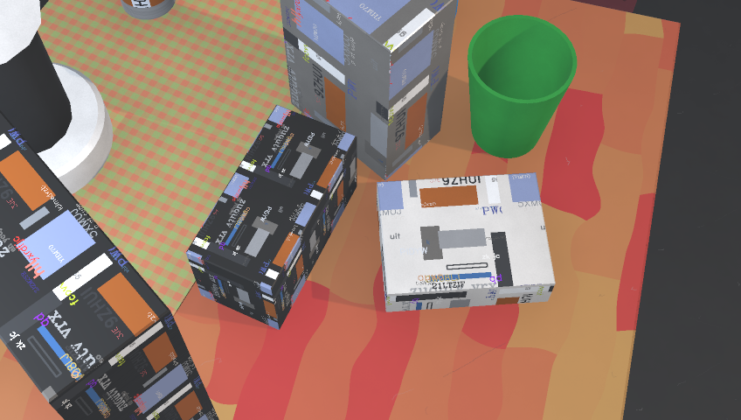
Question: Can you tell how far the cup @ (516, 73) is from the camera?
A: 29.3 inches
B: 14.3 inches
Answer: A

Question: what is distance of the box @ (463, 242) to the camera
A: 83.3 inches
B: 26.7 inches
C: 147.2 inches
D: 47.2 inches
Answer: B

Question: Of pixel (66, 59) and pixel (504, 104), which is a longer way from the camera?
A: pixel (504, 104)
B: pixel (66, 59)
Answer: B

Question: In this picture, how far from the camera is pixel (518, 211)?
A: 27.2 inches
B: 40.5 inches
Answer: A

